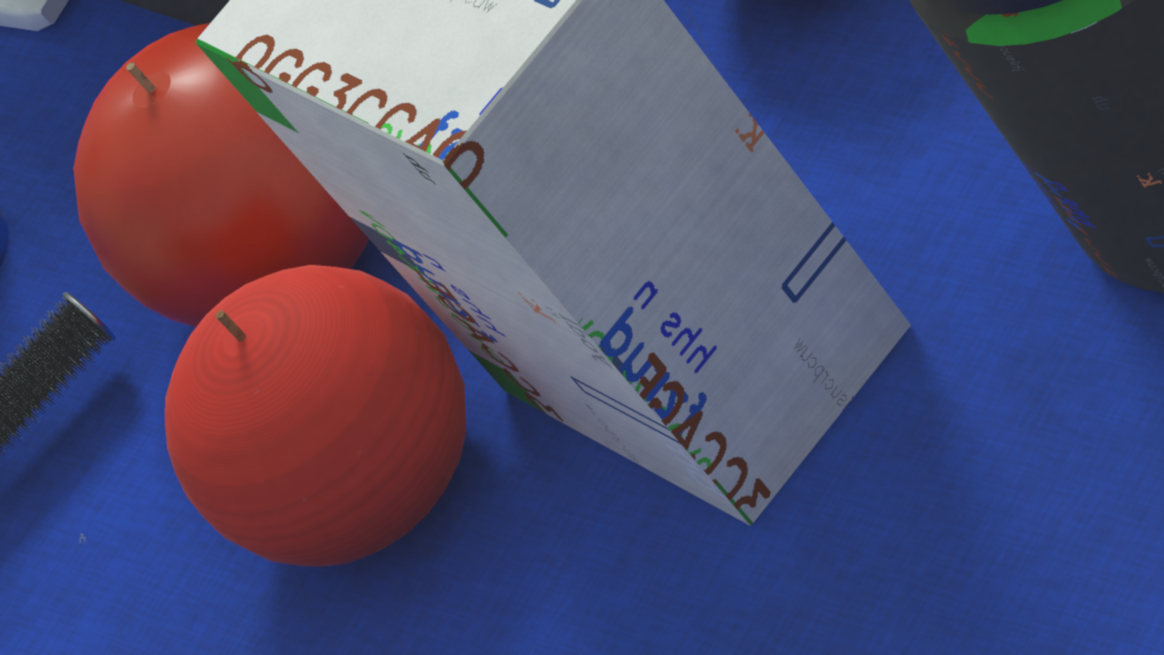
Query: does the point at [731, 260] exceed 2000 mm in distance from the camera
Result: Nope
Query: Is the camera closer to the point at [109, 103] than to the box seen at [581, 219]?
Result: Nope
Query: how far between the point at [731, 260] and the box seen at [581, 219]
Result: 50 mm
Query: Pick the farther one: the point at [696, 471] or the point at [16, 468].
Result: The point at [16, 468]
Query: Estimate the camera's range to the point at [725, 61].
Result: 1165 mm
